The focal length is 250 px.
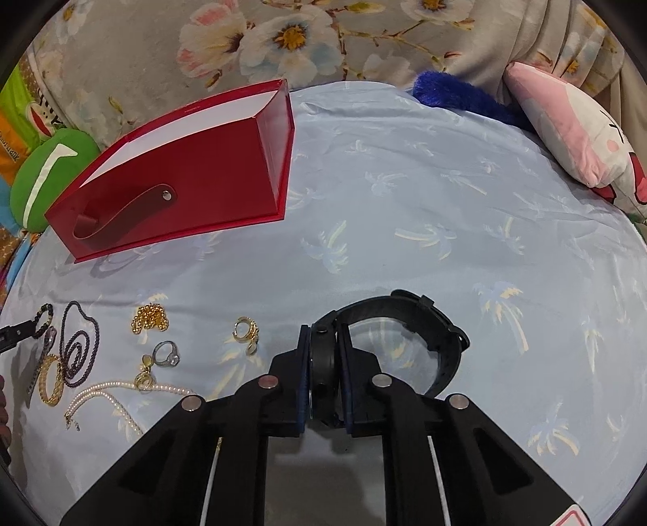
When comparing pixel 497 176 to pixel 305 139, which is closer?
pixel 497 176

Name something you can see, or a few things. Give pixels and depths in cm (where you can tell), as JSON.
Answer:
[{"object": "pink plush", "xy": [578, 134]}, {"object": "black wristwatch", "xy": [429, 320], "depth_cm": 12.7}, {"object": "dark chain necklace", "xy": [81, 352]}, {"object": "gold bracelet", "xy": [51, 380]}, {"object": "silver ring", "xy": [168, 354]}, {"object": "pearl necklace", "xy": [102, 386]}]

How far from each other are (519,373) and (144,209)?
31.3 centimetres

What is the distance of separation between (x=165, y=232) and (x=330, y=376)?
8.64 inches

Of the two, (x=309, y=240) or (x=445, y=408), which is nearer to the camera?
(x=445, y=408)

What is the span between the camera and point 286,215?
0.22 meters

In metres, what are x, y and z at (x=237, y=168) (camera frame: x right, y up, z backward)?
(-0.068, 0.080, -0.173)

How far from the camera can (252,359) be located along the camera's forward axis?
0.440ft

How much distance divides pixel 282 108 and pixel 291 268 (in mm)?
210

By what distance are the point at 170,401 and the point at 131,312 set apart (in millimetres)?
93

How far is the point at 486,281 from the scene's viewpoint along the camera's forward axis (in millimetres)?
151

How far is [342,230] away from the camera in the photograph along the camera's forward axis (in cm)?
19.7

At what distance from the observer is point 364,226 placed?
0.20 metres

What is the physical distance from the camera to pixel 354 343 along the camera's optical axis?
0.448ft

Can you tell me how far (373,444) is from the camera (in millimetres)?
99

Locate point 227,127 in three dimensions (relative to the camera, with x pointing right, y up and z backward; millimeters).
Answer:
(-69, 101, -145)

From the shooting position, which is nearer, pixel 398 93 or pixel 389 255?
pixel 389 255

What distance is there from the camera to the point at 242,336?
14.4cm
